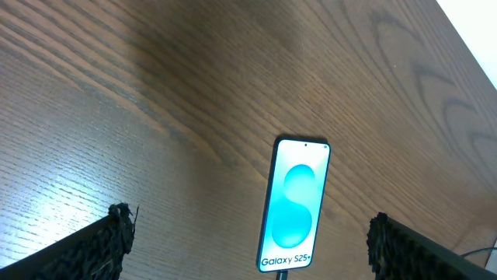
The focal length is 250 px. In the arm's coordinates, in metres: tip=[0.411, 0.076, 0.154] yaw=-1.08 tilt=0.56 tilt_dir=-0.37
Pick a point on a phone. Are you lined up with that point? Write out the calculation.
Phone: at (300, 154)
Where the gripper would land: (175, 159)
Error right in the image ≈ 0.138 m
Error up in the image ≈ -0.001 m
Image right, in the arm's axes = (cos(yaw), sin(yaw)) = (cos(-1.08), sin(-1.08)) = (0.471, -0.882)
Image up, in the arm's axes = (-sin(yaw), cos(yaw)) = (0.882, 0.471)
Move = error right × image right + error up × image up = 0.138 × (0.471, -0.882) + (-0.001) × (0.882, 0.471) = (0.064, -0.122) m
Target = tip + move = (0.411, 0.076) + (0.064, -0.122) = (0.475, -0.046) m
Length of the move = √(0.064² + (-0.122)²) = 0.138 m
Lined up (within 0.02 m)? 0.138 ≥ 0.02, so no
